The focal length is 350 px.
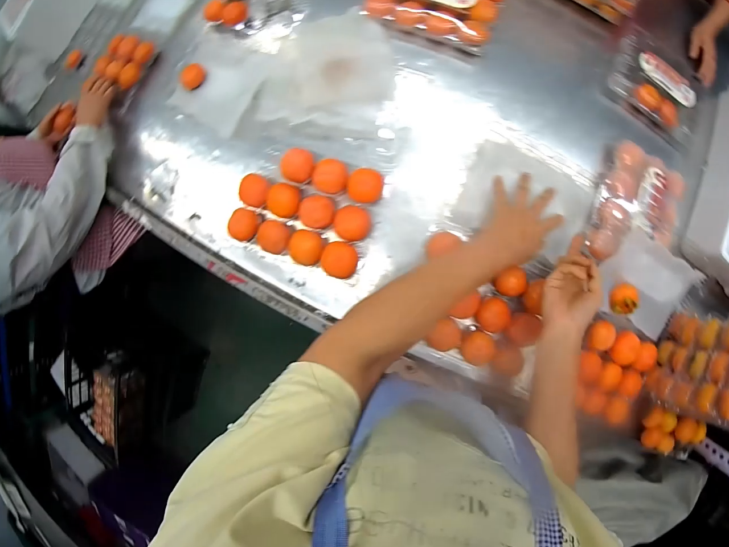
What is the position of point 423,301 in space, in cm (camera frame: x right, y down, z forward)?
(5.5, 2.6, 32.4)

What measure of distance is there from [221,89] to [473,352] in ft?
1.906

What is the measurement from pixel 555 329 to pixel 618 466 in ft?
2.474

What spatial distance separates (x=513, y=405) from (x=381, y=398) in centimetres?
27.1

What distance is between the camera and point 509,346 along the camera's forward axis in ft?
1.585

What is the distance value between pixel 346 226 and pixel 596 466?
936mm

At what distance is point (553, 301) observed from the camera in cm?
37.9

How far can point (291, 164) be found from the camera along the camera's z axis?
48.3 cm

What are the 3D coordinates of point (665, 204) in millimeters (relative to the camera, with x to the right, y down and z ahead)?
(473, -107, 398)

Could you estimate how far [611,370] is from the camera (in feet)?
1.461

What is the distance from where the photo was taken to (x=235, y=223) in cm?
49.2

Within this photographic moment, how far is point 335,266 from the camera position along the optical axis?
0.478 m

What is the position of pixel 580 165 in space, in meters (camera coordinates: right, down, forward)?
(0.338, -0.173, 0.462)

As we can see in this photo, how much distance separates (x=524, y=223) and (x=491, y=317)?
0.138m

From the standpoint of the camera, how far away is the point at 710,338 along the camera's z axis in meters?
0.331

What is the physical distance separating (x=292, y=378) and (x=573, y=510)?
0.266 metres

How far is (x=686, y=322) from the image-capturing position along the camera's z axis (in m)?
0.399

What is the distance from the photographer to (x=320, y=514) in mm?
175
